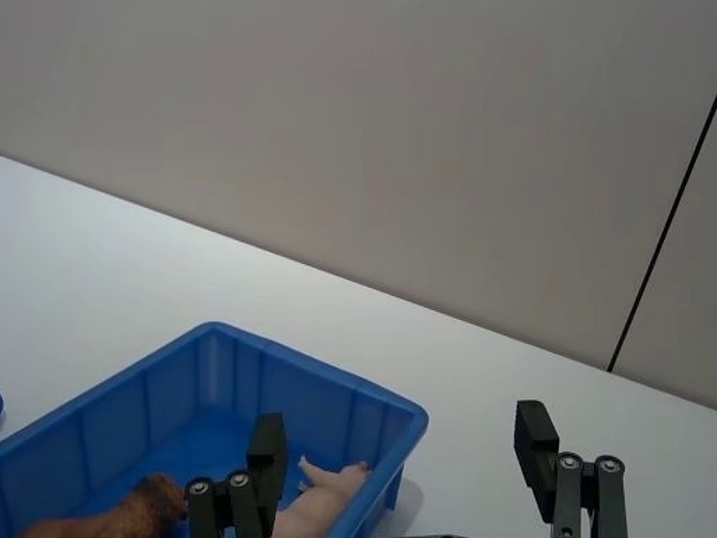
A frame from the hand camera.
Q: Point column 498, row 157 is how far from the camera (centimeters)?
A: 52.8
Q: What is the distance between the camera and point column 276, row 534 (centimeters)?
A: 29.8
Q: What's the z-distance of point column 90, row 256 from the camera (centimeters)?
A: 62.9
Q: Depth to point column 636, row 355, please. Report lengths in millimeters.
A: 521
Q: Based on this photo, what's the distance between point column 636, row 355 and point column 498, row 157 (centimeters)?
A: 23.6
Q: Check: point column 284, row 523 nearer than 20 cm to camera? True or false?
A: false
